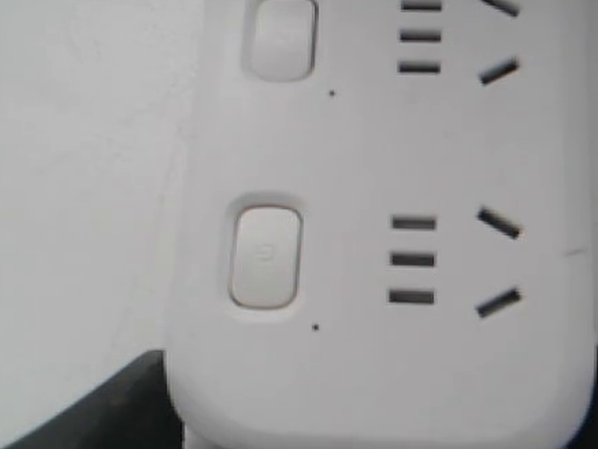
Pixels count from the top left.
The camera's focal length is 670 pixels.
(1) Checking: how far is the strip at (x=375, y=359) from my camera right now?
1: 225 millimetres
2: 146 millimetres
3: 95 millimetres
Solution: 3: 95 millimetres
